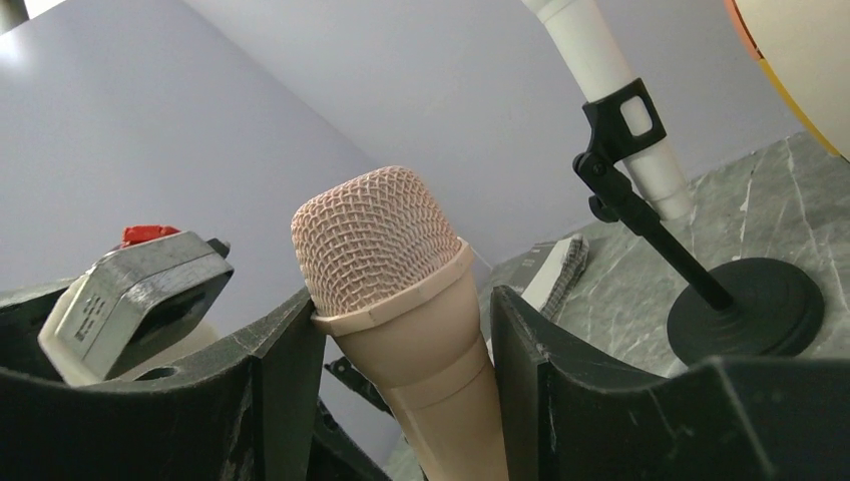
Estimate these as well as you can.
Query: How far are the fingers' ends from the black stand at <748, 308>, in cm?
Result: Approximately 29 centimetres.
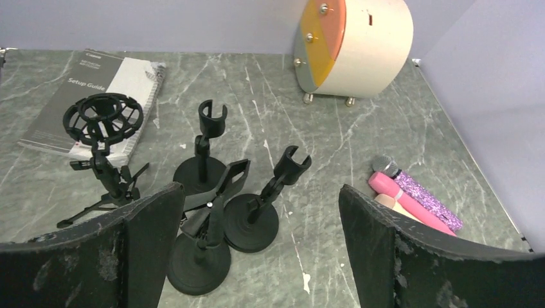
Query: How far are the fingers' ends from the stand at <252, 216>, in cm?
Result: Approximately 34 centimetres.
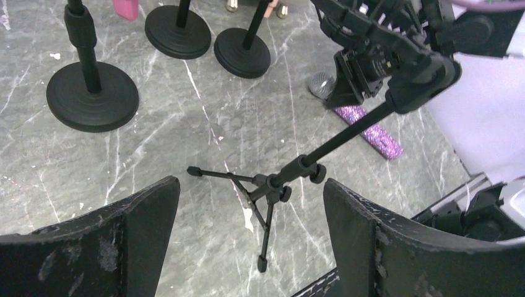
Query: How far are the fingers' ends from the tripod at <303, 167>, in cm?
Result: Approximately 13 centimetres.
